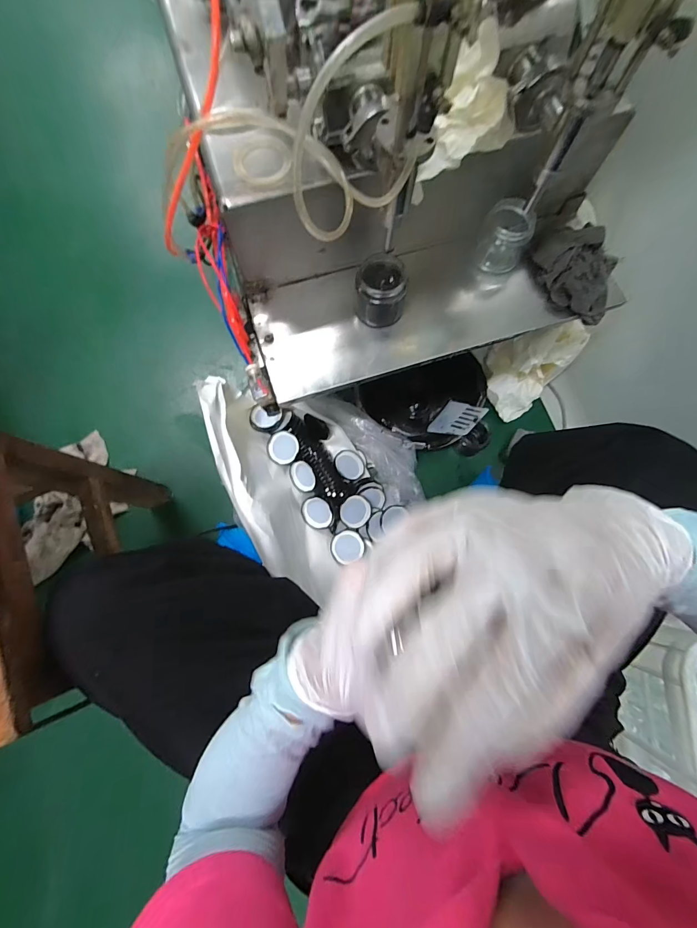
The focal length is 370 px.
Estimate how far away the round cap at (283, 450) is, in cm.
73.4
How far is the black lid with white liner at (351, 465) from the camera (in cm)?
75.8
